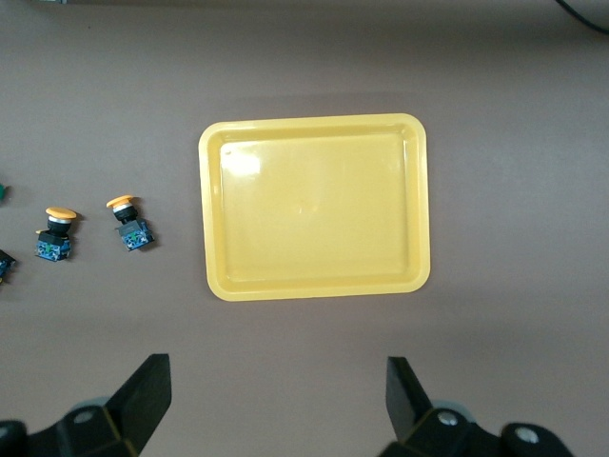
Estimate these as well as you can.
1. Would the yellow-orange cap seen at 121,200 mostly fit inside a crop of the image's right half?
no
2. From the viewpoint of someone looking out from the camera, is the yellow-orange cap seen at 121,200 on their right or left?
left
